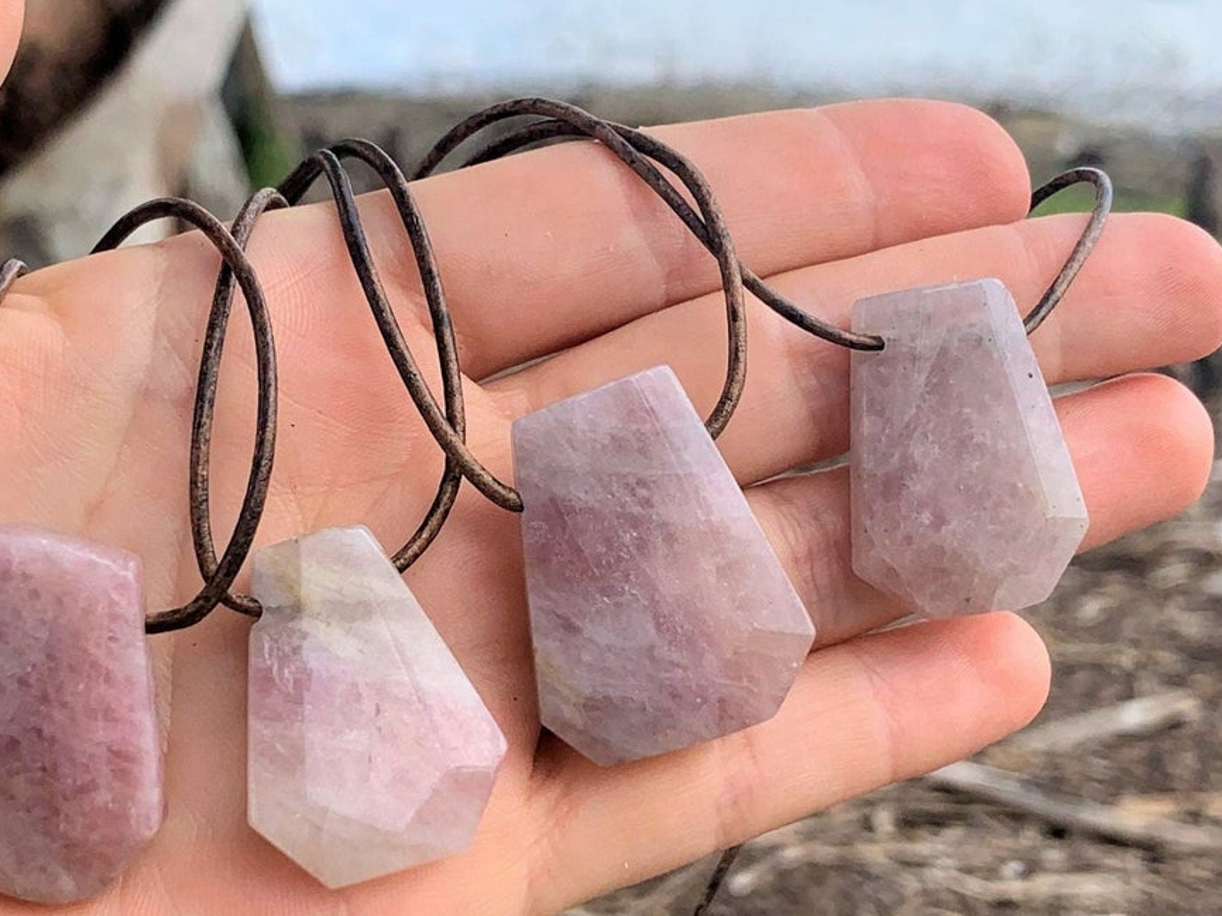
Need the faceted quartz pendant at [649, 577]'s length. Measure in inches.
Answer:
1.4 in.
I need the width of the faceted quartz pendant at [649, 577]. Measure in inches.
Answer:
0.9 in.
The faceted quartz pendant at [649, 577] — depth, in inches?
Answer:
8.7 in.
